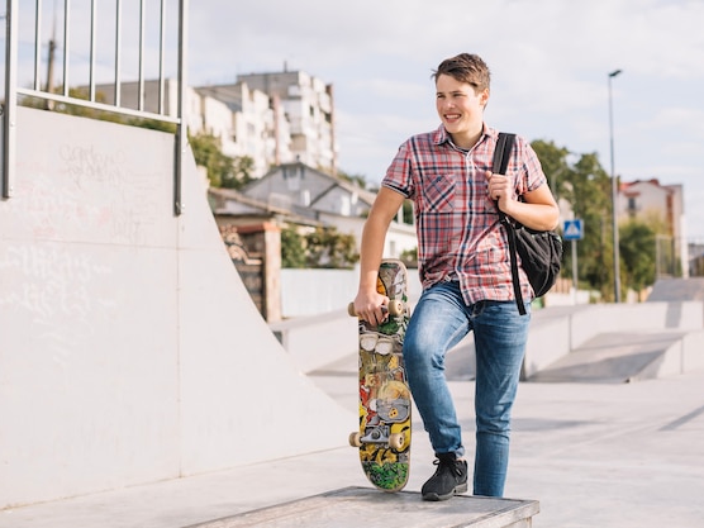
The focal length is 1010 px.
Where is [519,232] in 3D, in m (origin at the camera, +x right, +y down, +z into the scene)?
(0.62, -0.12, 3.74)

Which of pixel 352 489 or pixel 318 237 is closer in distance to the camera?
pixel 352 489

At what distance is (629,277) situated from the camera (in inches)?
2866

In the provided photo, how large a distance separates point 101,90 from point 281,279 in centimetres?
4121

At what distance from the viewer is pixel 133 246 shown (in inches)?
233

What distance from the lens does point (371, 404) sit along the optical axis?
3.89 metres

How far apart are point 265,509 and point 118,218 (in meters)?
2.56

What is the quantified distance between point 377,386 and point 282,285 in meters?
23.6

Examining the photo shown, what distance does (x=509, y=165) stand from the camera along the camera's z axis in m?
3.77

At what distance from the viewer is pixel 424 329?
11.4ft

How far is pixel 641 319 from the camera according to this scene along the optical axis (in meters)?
21.1

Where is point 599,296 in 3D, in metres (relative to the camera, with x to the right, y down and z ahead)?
(14.44, 1.92, 58.90)

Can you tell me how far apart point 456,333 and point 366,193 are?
220 feet

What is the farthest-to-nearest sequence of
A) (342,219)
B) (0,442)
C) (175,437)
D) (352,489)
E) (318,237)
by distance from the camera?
1. (342,219)
2. (318,237)
3. (175,437)
4. (0,442)
5. (352,489)

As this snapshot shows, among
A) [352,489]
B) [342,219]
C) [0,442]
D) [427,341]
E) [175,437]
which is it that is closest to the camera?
[427,341]

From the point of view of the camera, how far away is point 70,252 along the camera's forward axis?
5.49m

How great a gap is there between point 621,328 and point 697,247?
12313 millimetres

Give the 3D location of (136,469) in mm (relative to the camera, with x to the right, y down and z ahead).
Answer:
(-1237, 1175, 5829)

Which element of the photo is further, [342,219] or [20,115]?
[342,219]

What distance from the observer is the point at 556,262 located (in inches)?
152

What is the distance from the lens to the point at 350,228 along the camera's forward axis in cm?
5742

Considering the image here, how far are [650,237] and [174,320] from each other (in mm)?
72875

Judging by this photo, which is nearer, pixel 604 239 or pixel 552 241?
pixel 552 241
